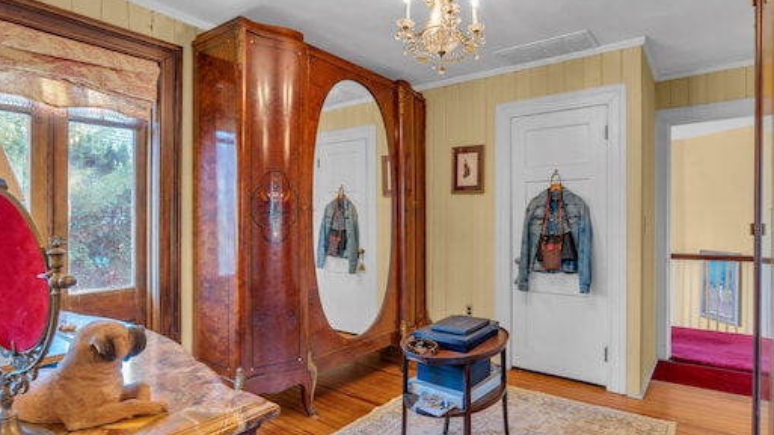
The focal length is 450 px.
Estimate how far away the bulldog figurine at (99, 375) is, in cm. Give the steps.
Edges: (14, 405), (167, 405)
Physical size ~ 27.0 cm
Apparent size = 167 - 14 = 153 px
Distance = focal length * physical size / apparent size = 450 * 27.0 / 153 = 79.4 cm
